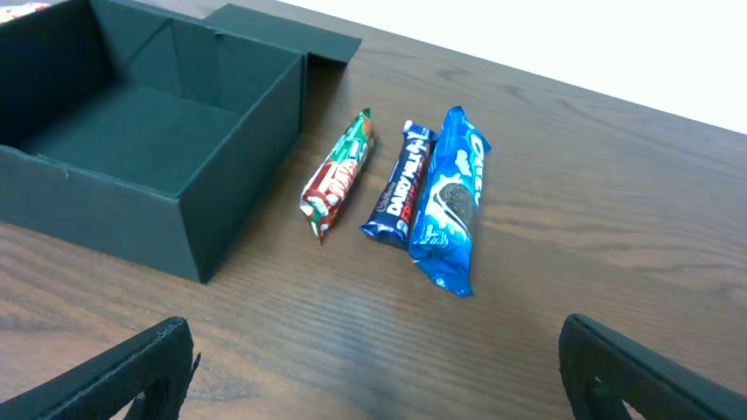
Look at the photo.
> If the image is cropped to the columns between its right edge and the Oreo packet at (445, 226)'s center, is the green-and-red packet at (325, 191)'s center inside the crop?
No
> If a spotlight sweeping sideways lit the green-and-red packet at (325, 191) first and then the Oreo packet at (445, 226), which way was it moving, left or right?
Right
